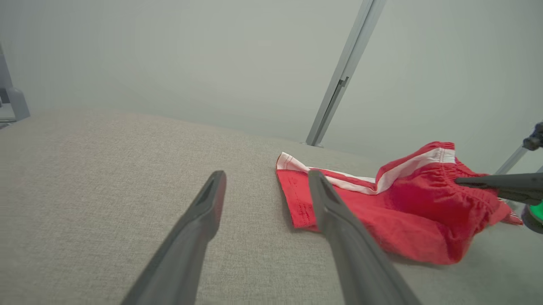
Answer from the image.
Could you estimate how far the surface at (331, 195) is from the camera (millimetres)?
~85 millimeters.
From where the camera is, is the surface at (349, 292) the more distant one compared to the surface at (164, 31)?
No.
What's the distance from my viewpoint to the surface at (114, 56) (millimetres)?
~558 millimeters.
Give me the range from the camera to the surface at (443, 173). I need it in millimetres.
~258 millimeters.
